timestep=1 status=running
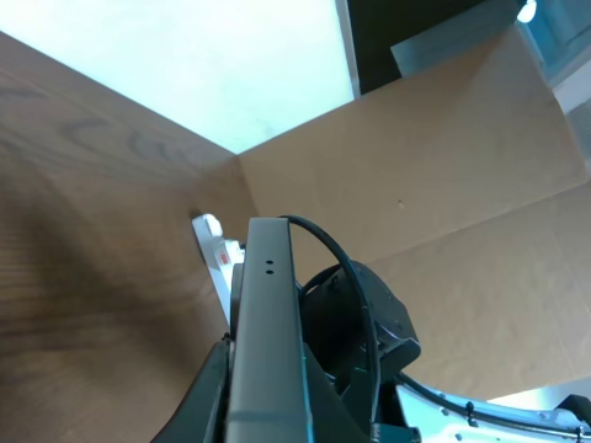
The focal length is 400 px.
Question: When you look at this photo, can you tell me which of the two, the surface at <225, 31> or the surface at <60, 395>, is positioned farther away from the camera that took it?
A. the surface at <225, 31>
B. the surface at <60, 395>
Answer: A

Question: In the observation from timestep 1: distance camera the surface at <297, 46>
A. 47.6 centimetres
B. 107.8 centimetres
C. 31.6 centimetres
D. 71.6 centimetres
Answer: D

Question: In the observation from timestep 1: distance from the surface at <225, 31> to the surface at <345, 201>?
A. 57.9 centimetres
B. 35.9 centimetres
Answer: A

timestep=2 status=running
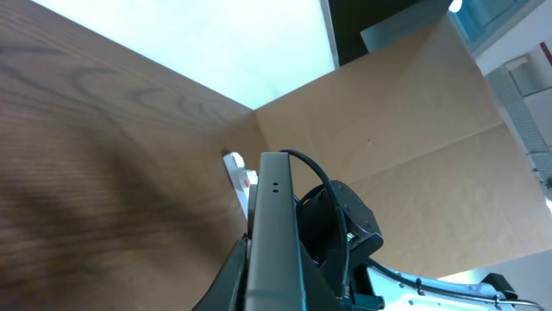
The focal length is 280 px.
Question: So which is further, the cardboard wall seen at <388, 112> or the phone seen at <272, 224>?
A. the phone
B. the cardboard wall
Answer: B

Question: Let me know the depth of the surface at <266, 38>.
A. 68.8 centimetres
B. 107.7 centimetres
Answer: A

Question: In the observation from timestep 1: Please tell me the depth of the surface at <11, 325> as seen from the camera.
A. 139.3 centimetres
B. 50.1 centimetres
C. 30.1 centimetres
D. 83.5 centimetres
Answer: C

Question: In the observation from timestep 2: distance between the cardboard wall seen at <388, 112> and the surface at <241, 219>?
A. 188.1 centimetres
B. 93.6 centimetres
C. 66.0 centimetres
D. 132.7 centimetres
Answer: C

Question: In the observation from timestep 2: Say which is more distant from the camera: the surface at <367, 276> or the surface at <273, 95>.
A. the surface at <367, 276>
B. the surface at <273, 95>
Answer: B

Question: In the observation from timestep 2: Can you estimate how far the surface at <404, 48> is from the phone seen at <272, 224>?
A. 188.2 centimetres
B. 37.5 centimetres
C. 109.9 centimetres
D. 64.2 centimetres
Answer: C

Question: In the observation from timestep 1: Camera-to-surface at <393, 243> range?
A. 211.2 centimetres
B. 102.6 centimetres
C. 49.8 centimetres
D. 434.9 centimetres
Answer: B

